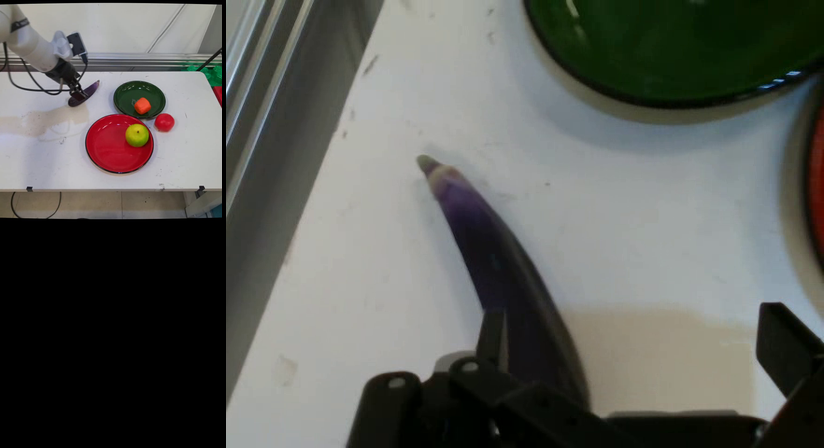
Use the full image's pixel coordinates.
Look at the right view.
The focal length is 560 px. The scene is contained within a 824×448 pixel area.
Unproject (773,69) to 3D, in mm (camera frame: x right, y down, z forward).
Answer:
(139, -87, 321)

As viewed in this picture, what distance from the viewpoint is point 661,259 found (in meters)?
0.34

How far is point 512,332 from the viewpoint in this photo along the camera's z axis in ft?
1.07

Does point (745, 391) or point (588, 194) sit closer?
point (745, 391)

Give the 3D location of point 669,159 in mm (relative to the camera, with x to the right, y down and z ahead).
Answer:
(89, -40, 350)

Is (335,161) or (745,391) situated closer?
(745,391)

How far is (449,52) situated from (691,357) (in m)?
0.27

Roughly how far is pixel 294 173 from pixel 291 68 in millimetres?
109

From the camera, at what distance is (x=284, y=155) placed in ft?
1.85

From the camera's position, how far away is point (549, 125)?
379mm

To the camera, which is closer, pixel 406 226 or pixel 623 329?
pixel 623 329

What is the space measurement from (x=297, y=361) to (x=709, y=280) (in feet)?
0.95

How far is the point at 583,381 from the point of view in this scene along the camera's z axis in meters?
0.34

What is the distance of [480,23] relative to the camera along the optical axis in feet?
1.34

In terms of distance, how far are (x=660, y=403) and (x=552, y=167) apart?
160 millimetres

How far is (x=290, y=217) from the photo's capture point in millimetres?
587

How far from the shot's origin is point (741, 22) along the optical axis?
1.139 ft

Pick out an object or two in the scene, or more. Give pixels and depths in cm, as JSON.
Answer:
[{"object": "eggplant", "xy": [497, 253], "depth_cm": 34.3}]
